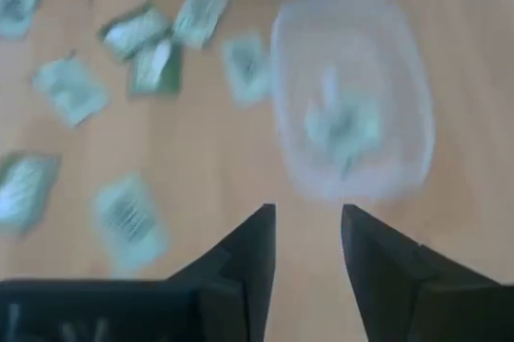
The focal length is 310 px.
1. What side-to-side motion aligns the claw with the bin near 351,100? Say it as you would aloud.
Five centimetres to the right.
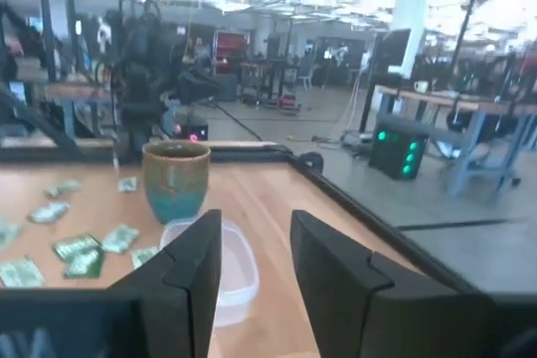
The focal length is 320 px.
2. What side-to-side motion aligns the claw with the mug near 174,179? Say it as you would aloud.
Eight centimetres to the left.
